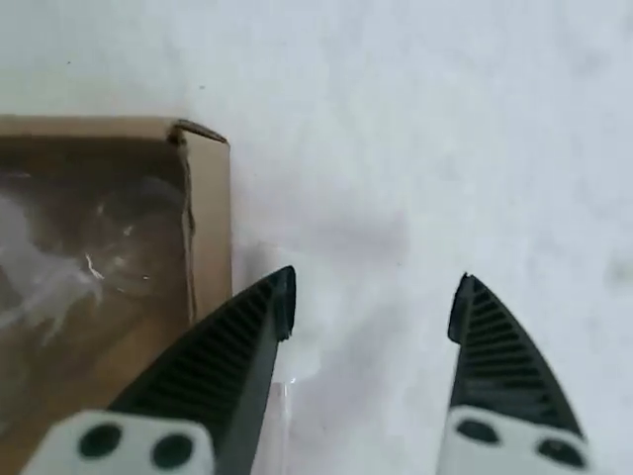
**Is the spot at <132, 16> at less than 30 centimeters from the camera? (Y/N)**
Y.

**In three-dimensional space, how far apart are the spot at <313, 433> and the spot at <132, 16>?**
157 millimeters.

